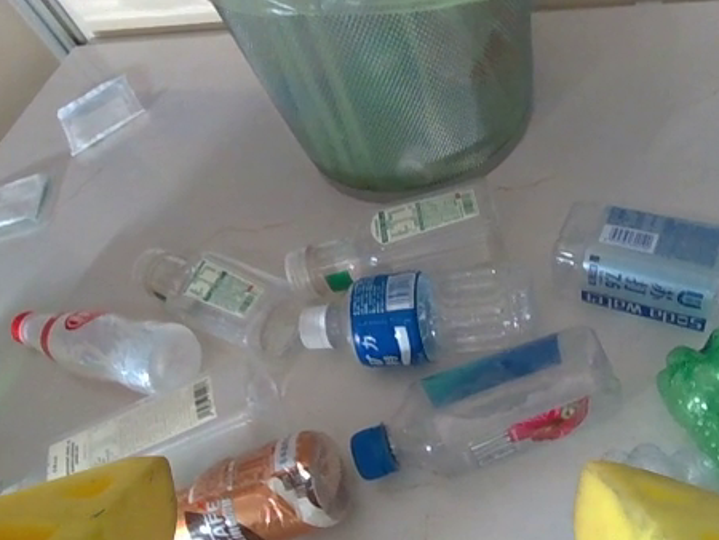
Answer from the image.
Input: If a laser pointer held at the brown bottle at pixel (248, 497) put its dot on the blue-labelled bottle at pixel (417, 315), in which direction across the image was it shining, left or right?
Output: Right.
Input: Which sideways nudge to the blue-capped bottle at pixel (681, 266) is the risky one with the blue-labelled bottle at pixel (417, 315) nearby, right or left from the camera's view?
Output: Left.
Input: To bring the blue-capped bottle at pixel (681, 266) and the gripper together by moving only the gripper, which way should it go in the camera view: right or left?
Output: Right.
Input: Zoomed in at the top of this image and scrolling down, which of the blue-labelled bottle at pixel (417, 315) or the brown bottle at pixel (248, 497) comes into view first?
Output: The blue-labelled bottle.
